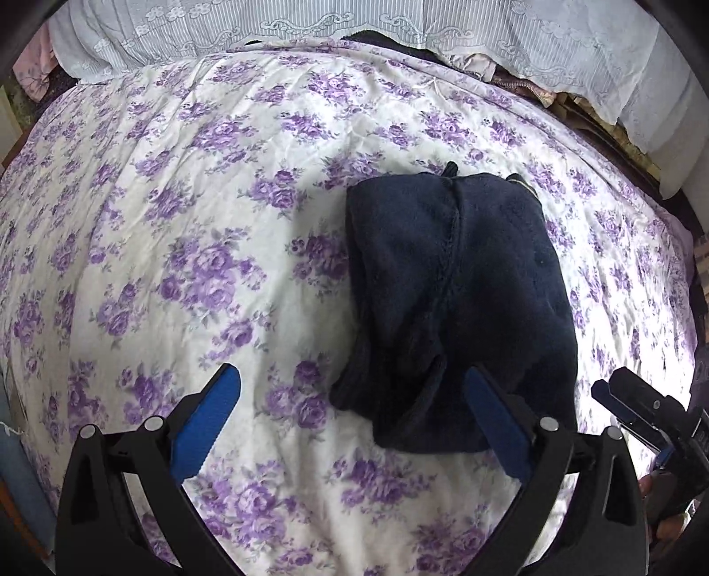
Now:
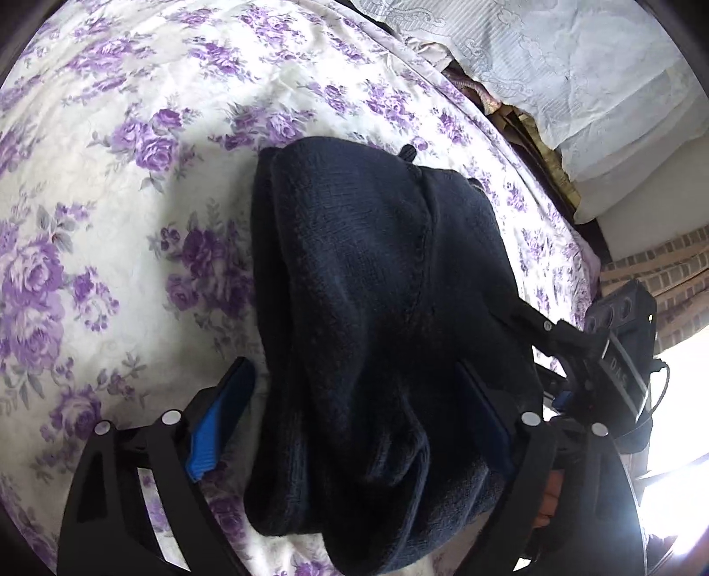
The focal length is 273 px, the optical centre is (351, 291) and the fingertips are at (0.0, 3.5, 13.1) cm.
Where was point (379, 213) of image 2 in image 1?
[418, 215]
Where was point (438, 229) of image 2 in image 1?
[466, 217]
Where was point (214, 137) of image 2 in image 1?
[317, 183]
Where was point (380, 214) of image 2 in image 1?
[419, 215]
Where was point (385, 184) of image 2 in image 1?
[425, 197]
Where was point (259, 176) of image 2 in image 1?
[347, 203]
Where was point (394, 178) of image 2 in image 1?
[431, 191]
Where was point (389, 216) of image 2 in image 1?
[425, 216]
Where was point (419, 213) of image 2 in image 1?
[449, 210]
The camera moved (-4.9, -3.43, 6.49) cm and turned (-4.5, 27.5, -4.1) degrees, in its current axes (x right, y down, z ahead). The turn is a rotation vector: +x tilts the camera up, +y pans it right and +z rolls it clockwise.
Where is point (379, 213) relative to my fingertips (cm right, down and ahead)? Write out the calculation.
Match in image 1: (418, 215)
Lens distortion: small
Without the rotation = (418, 215) rotated by (4.5, -27.5, 4.1) degrees = (291, 192)
Shift in x = 291 − 379 = -88 px
Pixels from centre = 291 − 351 = -60 px
Depth = (focal length × move right − pixels from centre × move ahead) / shift = (273 × (-4.9) − (-60) × 6.49) / (-88) = (-1337.7 − (-389.4)) / (-88) = -948.3 / (-88) = 10.8 cm
Right of the camera = (x − centre x) × depth / focal length = (379 − 351) × 10.8 / 273 = 1.1 cm
Down from the camera = (y − centre y) × depth / focal length = (213 − 291) × 10.8 / 273 = -3.1 cm
Offset = (right, down, depth) − fingertips = (1.1, -3.1, 10.8) − (0.0, 3.5, 13.1) = (1.1, -6.6, -2.3) cm
Between the fingers? no
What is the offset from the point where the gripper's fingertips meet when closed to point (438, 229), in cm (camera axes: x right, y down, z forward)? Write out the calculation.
Match in image 1: (466, 217)
Lens distortion: too large to triangulate
Depth ≈ 12.8 cm
Right of the camera ≈ 4.3 cm
Down from the camera ≈ -3.0 cm
Offset = (right, down, depth) − fingertips = (4.3, -3.0, 12.8) − (0.0, 3.5, 13.1) = (4.3, -6.5, -0.3) cm
Between the fingers? no
